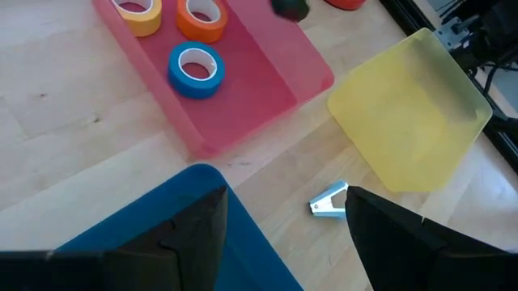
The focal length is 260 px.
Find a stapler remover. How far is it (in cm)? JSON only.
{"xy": [328, 201], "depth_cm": 30.8}
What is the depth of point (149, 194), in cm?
19.1
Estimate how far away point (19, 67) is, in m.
0.246
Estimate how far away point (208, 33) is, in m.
0.321
